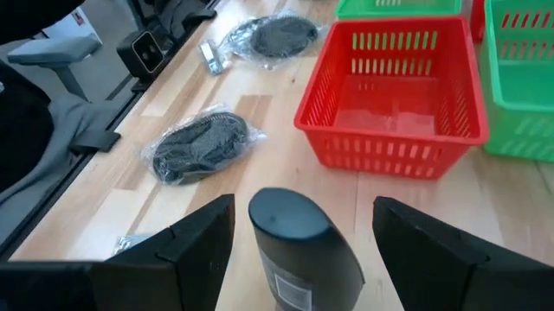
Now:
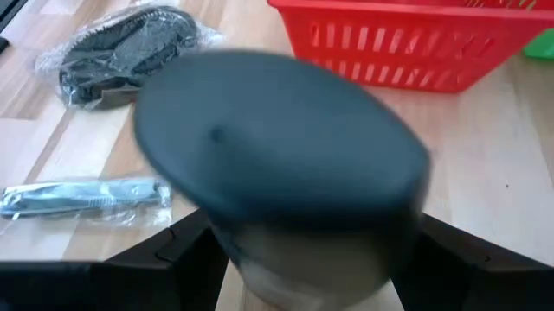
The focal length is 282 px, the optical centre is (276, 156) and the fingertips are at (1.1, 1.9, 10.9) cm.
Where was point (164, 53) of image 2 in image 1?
[225, 147]
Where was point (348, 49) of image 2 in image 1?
[349, 151]
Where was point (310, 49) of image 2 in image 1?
[324, 151]
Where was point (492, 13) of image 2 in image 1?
[432, 137]
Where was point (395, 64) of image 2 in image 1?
[383, 160]
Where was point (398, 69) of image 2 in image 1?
[386, 163]
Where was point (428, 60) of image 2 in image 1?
[404, 159]
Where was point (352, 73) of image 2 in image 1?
[355, 165]
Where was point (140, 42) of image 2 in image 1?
[209, 139]
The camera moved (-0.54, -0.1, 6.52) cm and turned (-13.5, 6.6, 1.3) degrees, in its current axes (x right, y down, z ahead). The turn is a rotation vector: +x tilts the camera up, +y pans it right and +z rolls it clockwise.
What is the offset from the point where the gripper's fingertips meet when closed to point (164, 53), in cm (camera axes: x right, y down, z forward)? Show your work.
Match in image 1: (225, 147)
Lens distortion: small
With the camera's turn undone = (225, 147) rotated by (13.5, -6.6, -1.3) degrees = (187, 79)
Parallax in y = 79 - 53 = 26 px
Pixels from centre = 79 - 156 = -77 px
Depth = (focal length * move down - pixels from centre * move ahead) / parallax = (282 * (-0.1) - (-77) * 6.52) / 26 = (-28.2 - (-502.04)) / 26 = 473.84 / 26 = 18.2 cm
Right of the camera = (x - centre x) * depth / focal length = (164 - 276) * 18.2 / 282 = -7.2 cm
Down from the camera = (y - centre y) * depth / focal length = (53 - 156) * 18.2 / 282 = -6.6 cm
From the fingertips = (right, down, depth) - fingertips = (-7.2, -6.6, 18.2) - (1.1, 1.9, 10.9) = (-8.3, -8.5, 7.3) cm
Between the fingers? no
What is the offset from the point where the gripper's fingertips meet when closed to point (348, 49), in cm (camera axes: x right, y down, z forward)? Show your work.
Match in image 1: (349, 151)
Lens distortion: small
With the camera's turn undone = (349, 151) rotated by (13.5, -6.6, -1.3) degrees = (316, 83)
Parallax in y = 83 - 49 = 34 px
Pixels from centre = 83 - 156 = -73 px
Depth = (focal length * move down - pixels from centre * move ahead) / parallax = (282 * (-0.1) - (-73) * 6.52) / 34 = (-28.2 - (-475.96)) / 34 = 447.76 / 34 = 13.2 cm
Right of the camera = (x - centre x) * depth / focal length = (348 - 276) * 13.2 / 282 = 3.4 cm
Down from the camera = (y - centre y) * depth / focal length = (49 - 156) * 13.2 / 282 = -5.0 cm
From the fingertips = (right, down, depth) - fingertips = (3.4, -5.0, 13.2) - (1.1, 1.9, 10.9) = (2.3, -6.9, 2.3) cm
Between the fingers? no
